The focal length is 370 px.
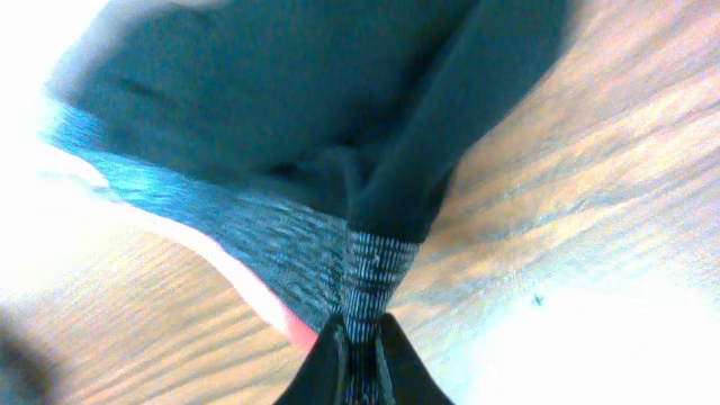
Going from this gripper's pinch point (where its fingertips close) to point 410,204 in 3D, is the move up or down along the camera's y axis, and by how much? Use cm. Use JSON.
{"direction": "up", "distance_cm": 3.3}

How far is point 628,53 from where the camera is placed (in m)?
0.171

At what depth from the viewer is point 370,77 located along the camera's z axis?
0.202 meters

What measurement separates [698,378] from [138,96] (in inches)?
14.17

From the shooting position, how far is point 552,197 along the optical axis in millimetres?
177

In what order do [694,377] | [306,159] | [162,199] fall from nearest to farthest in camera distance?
[694,377], [306,159], [162,199]

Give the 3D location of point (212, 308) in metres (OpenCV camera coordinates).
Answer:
(-0.099, 0.070, 0.240)

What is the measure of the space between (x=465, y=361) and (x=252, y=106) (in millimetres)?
191

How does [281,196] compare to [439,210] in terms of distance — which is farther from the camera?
[281,196]

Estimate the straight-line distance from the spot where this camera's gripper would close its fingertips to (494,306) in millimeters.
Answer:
110

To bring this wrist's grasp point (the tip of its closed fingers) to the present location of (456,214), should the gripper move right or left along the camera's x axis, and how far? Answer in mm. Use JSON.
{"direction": "right", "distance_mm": 50}

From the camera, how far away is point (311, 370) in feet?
0.207

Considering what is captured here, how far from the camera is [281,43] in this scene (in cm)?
22.2

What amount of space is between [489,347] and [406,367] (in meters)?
0.136

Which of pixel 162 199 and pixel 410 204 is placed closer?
pixel 410 204

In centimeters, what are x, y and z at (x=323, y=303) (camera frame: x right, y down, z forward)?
(-2.2, 5.6, 20.6)

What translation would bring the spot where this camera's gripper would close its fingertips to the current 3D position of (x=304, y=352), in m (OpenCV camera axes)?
(-0.033, 0.054, 0.119)

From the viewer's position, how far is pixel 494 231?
0.185m

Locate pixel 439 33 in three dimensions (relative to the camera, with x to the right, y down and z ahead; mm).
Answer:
(40, -89, 191)

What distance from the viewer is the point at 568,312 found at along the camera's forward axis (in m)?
0.170

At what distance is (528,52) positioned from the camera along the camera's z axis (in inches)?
7.19

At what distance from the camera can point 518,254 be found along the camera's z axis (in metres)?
0.180

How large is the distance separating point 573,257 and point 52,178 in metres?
0.392

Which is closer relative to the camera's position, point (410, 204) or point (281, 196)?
point (410, 204)

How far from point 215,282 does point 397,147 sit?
0.488 ft

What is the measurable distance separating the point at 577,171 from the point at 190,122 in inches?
9.23

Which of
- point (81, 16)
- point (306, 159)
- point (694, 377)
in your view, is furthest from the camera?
point (81, 16)
